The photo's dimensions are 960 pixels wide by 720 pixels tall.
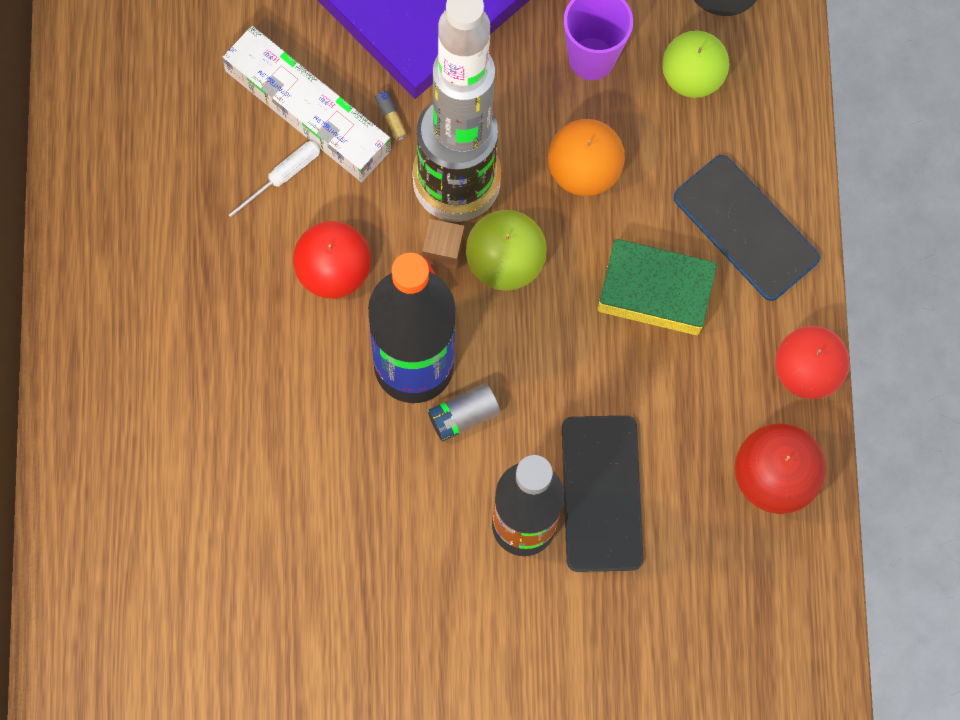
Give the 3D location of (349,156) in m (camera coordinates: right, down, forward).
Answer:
(-0.125, -0.195, 2.118)

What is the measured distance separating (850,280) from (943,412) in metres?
0.201

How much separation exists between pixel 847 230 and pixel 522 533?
3.282 feet

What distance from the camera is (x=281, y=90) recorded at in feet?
7.003

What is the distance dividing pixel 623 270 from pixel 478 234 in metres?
0.143

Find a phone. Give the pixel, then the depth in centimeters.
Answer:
(746, 227), 213.9 centimeters

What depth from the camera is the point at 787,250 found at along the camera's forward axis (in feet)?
7.000

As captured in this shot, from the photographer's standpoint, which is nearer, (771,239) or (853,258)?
(771,239)

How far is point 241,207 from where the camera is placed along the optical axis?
213.3 centimetres

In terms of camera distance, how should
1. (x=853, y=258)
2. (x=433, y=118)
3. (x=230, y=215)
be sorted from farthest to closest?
(x=853, y=258) → (x=230, y=215) → (x=433, y=118)

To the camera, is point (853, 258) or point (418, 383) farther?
point (853, 258)

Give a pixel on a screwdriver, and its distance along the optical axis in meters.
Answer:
(287, 169), 2.137 meters

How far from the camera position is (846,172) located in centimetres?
281.8

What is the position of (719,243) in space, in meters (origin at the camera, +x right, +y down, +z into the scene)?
(0.231, -0.112, 2.134)

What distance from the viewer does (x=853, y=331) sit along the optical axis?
276.4 centimetres

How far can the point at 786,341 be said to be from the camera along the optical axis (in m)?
2.069

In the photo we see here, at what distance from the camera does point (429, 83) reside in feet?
7.119

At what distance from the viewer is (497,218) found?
6.816 feet

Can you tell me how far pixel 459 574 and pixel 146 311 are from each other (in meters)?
0.392
